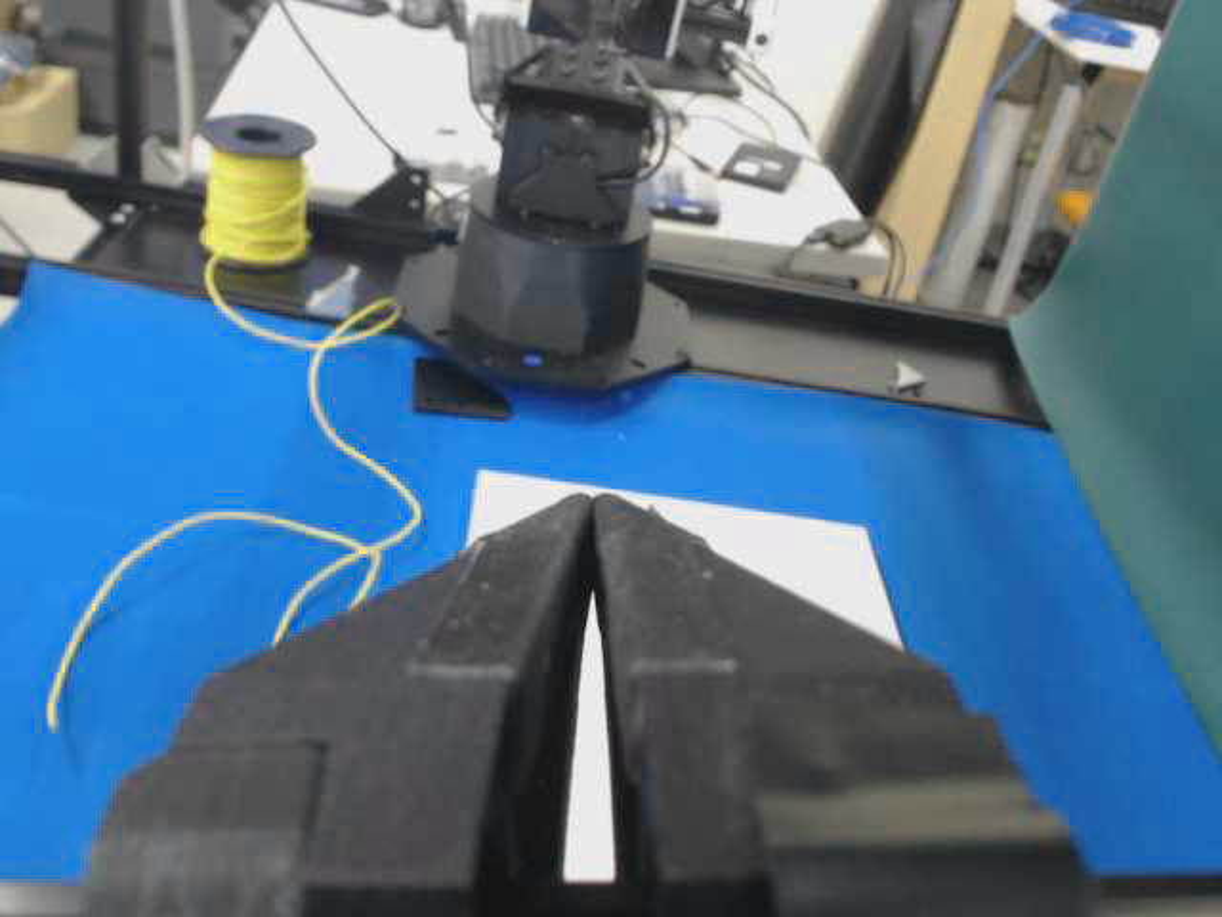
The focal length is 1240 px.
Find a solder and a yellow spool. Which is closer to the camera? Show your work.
Solder: pixel (352, 451), depth ≈ 67.0 cm
Yellow spool: pixel (258, 191), depth ≈ 82.6 cm
Depths: 67.0 < 82.6
Answer: solder
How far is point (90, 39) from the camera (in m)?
3.000
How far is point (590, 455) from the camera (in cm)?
71.2
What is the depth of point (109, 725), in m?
0.480
